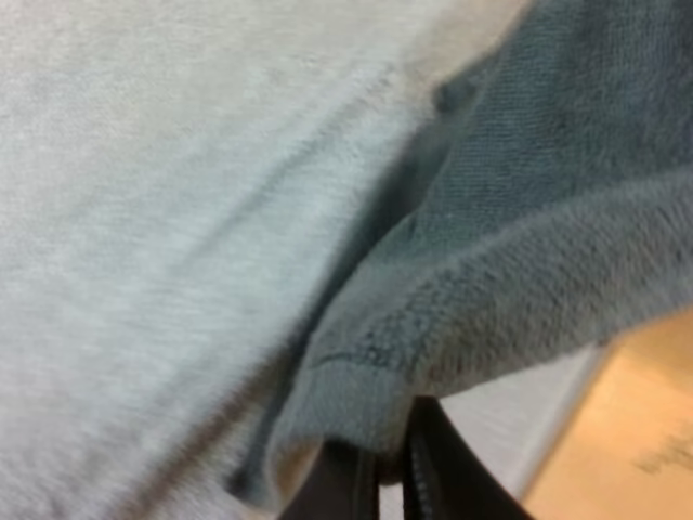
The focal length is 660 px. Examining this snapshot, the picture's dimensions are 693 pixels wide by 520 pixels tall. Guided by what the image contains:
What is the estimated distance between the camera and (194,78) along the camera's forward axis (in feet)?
1.249

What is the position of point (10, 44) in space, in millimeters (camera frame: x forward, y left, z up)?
(368, 195, 126)

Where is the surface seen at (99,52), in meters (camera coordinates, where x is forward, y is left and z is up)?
(0.378, 0.149, 0.125)

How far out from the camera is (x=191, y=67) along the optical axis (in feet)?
1.268

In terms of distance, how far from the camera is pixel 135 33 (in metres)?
0.387

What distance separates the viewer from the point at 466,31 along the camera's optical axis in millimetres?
443

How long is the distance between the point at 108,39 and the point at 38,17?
0.131ft

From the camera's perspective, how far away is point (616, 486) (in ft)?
1.239

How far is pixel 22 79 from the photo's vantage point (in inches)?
14.25

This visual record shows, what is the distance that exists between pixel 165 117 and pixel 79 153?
0.158 ft

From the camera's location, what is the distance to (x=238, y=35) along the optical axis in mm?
398

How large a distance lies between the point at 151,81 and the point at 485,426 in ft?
0.896

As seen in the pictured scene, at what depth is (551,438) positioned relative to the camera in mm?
381

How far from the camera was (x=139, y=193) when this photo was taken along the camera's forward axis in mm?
322

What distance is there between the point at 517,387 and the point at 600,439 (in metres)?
0.056

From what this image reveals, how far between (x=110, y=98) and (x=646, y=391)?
35.5 centimetres

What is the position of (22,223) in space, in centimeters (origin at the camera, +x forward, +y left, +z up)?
(33.5, 17.1, 2.4)

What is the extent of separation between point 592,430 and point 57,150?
1.102 ft
